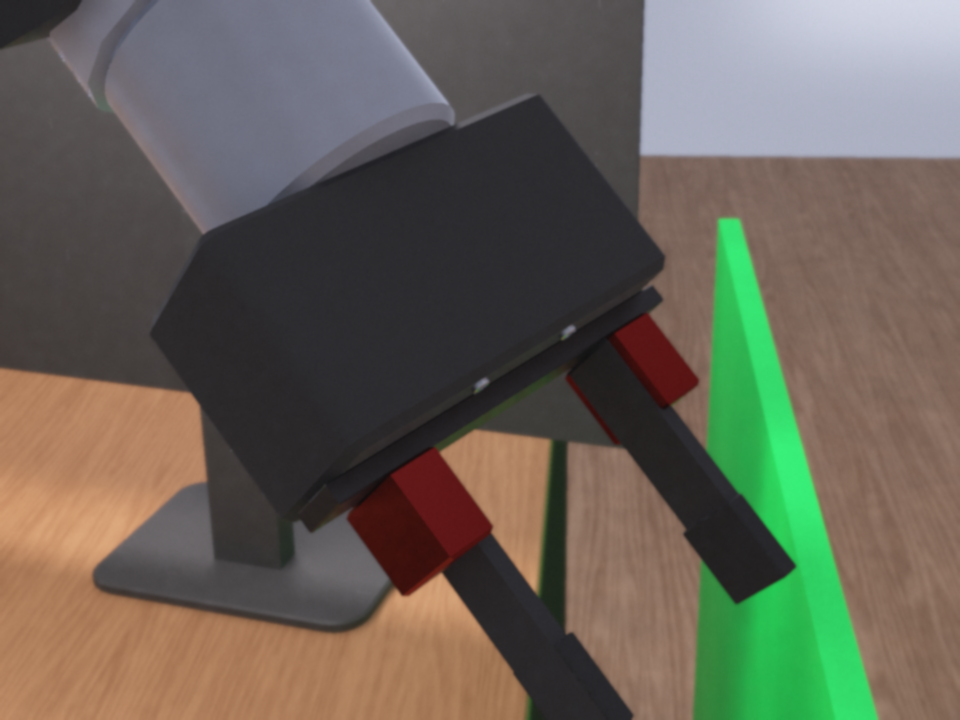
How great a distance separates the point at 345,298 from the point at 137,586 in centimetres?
76.0

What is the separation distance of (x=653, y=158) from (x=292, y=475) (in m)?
4.644

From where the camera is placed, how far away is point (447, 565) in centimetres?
34.0

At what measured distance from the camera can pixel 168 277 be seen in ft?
3.384

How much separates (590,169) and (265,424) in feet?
0.395

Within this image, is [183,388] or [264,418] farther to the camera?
[183,388]

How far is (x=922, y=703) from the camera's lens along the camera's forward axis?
206.6cm

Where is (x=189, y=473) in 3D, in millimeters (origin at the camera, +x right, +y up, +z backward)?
(-248, -97, -1233)

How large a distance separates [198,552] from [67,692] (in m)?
0.172

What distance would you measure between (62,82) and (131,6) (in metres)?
0.678

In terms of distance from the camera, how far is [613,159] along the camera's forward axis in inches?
35.23

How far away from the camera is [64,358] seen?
1088mm

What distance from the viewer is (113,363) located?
1.075m

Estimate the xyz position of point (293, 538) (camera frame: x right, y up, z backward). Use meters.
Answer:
(-0.139, -0.133, -1.080)

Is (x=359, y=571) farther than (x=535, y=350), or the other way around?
(x=359, y=571)

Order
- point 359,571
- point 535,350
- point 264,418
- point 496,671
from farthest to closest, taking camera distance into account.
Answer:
point 359,571 > point 496,671 > point 535,350 > point 264,418

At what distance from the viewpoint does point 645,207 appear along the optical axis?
4.360 meters

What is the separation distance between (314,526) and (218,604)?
710 mm

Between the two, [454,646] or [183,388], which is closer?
[454,646]

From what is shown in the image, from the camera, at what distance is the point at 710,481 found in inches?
15.24

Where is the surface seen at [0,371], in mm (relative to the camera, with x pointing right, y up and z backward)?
(-481, -12, -1447)

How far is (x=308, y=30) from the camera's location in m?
0.360

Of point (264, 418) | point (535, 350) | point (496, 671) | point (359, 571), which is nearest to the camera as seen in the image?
point (264, 418)
